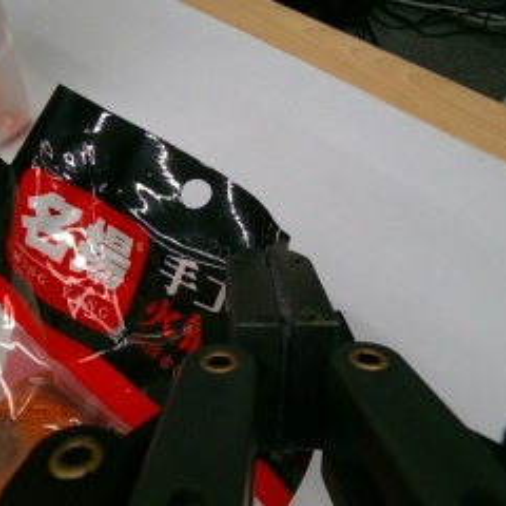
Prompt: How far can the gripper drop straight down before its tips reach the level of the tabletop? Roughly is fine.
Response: 8 centimetres

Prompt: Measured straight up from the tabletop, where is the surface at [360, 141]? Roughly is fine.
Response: 0 centimetres

